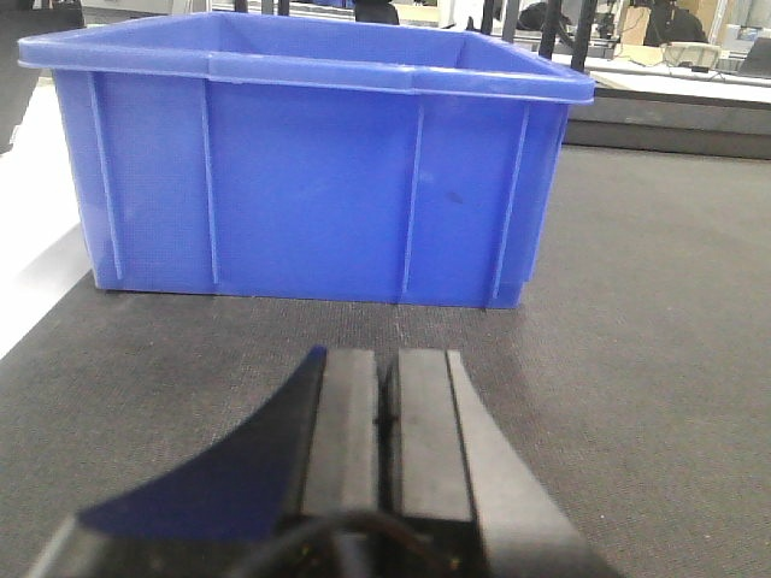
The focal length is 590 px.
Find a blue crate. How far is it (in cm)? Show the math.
Pixel: (313, 167)
Edges: (68, 146), (554, 169)
Span in the image = √((554 - 68)² + (169 - 146)²) = 487 px
Physical span ≈ 31.4 cm
Depth = focal length · physical span / span in the image = 590 · 31.4 / 487 = 38.0 cm
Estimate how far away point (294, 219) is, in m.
0.407
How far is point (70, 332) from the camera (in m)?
0.382
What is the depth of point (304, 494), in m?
0.070
